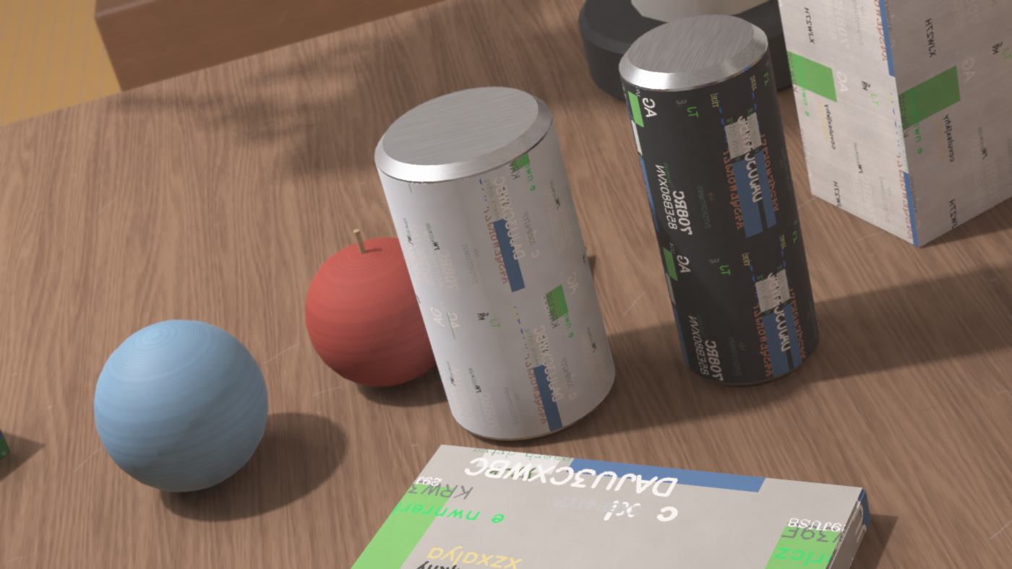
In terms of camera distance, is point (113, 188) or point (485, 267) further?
point (113, 188)

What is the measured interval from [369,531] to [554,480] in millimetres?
74

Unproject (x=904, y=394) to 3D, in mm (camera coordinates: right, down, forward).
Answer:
(145, 40, 689)

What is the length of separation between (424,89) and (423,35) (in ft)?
0.238

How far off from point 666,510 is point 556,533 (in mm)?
39

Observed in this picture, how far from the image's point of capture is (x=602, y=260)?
32.28 inches

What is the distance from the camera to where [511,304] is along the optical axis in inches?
26.88

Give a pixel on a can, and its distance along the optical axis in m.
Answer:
(497,262), 0.674 m

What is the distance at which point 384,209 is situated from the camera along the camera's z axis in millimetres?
908

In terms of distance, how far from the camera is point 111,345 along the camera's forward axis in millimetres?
857

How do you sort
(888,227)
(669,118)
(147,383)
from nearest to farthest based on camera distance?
(669,118)
(147,383)
(888,227)

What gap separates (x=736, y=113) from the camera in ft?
2.145

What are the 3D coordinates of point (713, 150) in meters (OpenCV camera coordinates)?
(0.072, -0.047, 0.658)

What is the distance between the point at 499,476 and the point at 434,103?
0.459 feet

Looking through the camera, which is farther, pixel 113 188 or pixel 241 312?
pixel 113 188

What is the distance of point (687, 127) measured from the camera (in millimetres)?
655

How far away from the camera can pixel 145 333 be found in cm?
72.2

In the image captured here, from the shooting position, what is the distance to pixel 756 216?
0.675 metres
